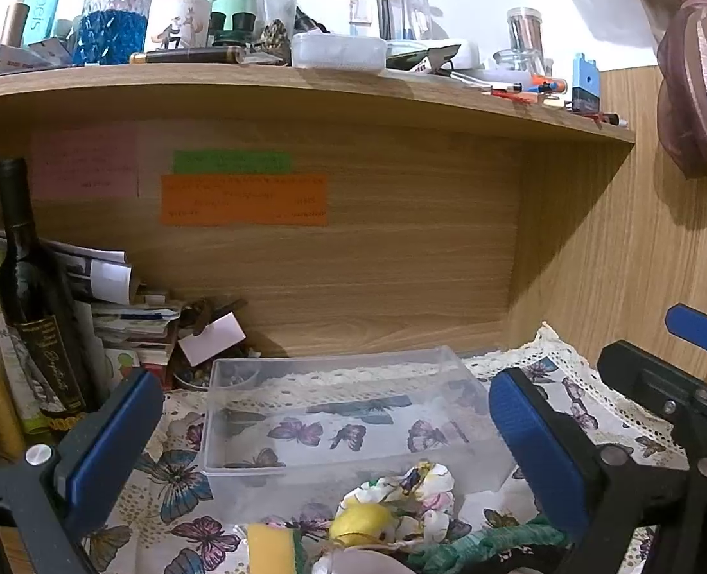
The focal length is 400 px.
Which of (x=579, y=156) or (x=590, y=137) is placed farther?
(x=579, y=156)

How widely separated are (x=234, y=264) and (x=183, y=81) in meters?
0.286

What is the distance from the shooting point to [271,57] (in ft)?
0.763

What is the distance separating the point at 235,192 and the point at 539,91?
1.168 ft

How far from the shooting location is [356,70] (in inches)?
9.44

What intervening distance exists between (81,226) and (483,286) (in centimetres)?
58.5

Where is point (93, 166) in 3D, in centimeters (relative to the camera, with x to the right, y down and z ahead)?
(-30.8, -13.9, 37.9)

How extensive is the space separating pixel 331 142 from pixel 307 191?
68 mm

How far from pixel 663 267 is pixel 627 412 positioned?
7.20 inches

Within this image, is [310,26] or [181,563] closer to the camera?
[181,563]

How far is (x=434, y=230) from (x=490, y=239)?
0.105 metres

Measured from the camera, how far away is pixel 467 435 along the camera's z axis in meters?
0.380

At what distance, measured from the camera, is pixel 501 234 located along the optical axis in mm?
593

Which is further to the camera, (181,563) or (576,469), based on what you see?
(181,563)

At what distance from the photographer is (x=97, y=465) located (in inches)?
2.54

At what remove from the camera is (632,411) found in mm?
387

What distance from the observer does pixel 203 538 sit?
24.5 cm

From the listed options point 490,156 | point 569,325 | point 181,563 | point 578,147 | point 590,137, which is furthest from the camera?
point 490,156

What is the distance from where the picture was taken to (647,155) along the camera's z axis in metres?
0.349

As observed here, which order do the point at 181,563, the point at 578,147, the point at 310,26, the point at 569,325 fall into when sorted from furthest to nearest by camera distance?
the point at 569,325, the point at 578,147, the point at 310,26, the point at 181,563

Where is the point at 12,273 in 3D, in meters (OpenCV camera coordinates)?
(-0.274, -0.005, 0.231)

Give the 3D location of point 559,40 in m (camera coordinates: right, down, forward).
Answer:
(0.339, -0.382, 0.477)

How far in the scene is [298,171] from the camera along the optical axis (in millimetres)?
466
